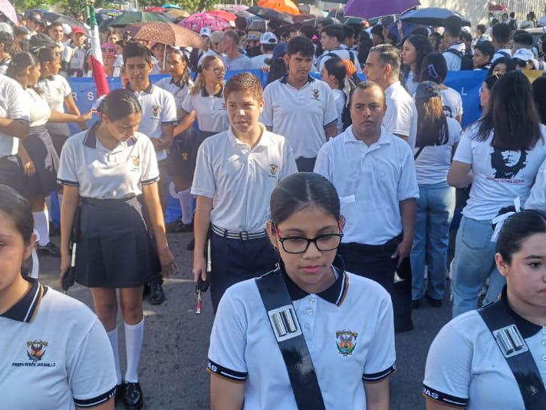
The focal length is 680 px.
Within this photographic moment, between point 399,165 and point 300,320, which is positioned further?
point 399,165

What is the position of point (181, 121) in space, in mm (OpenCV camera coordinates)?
(-991, -898, 7380)

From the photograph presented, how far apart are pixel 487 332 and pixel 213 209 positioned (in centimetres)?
251

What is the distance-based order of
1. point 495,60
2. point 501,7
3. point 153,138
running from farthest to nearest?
point 501,7 → point 495,60 → point 153,138

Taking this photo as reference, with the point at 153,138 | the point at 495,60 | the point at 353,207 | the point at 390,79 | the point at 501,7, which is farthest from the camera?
the point at 501,7

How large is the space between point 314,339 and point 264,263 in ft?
7.24

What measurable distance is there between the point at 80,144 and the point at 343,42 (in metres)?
7.60

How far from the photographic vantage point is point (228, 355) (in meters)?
2.02

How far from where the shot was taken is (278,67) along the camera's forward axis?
9152 mm

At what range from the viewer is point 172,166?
25.3ft

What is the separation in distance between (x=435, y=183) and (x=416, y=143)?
14.7 inches

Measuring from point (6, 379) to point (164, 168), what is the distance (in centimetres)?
582

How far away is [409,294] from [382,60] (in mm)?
2070

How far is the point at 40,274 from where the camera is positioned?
6.60 metres

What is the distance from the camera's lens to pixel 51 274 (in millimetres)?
6682

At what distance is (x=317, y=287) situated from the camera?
207 cm

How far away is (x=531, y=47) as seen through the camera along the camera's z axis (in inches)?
398

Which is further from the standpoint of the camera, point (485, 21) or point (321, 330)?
point (485, 21)

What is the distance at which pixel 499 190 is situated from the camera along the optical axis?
4.33 m

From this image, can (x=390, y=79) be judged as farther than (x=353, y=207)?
Yes

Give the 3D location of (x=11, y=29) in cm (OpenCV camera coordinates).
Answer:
(-508, -340, 1339)

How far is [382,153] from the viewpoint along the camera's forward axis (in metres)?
4.35

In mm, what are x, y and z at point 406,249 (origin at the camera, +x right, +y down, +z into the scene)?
(893, 295, 4475)
